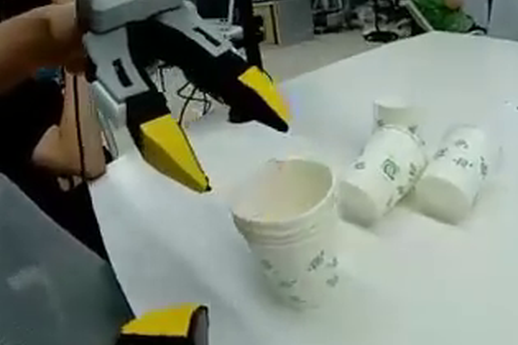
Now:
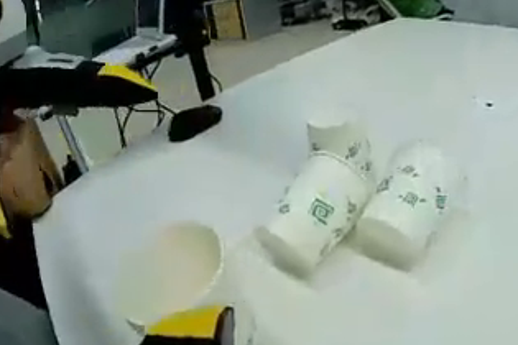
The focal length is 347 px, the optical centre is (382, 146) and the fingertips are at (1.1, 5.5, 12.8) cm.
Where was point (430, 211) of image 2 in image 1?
[476, 175]
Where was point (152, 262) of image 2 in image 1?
[264, 187]
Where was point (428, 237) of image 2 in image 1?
[474, 197]
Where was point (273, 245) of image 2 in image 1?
[347, 197]
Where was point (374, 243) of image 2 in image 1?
[429, 200]
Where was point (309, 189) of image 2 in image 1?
[381, 152]
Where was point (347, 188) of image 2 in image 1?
[410, 154]
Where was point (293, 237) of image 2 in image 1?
[368, 187]
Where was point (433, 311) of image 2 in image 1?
[476, 254]
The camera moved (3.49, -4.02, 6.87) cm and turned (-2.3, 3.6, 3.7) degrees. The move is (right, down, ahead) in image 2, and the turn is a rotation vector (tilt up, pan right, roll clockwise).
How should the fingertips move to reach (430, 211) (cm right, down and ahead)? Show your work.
In image 1: (476, 175)
Lens distortion: small
Corrected for the turn = (476, 175) rotated by (2.3, -3.6, -3.7) degrees = (454, 155)
Parallax in y = 155 - 211 = -56 px
Pixels from centre = 155 - 146 = 9 px
Depth = (focal length * move down - pixels from centre * move ahead) / parallax = (347 * (-4.02) - 9 * 6.87) / (-56) = (-1394.94 - 61.83) / (-56) = -1456.77 / (-56) = 26.0 cm
Right of the camera = (x - centre x) * depth / focal length = (430 - 382) * 26.0 / 347 = 3.6 cm
Down from the camera = (y - centre y) * depth / focal length = (211 - 146) * 26.0 / 347 = 4.9 cm
Offset = (right, down, depth) - fingertips = (3.6, 4.9, 26.0) - (1.1, 5.5, 12.8) = (2.5, -0.6, 13.2) cm
Would closing now pinch that exact spot? no
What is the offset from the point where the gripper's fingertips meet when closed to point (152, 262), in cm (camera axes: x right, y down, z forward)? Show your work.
In image 1: (264, 187)
Lens distortion: too large to triangulate
Estimated depth ~ 15.4 cm
Right of the camera ~ -12.9 cm
Down from the camera ~ 6.5 cm
Offset = (right, down, depth) - fingertips = (-12.9, 6.5, 15.4) - (1.1, 5.5, 12.8) = (-14.0, 1.0, 2.6) cm
Would closing now pinch that exact spot? no
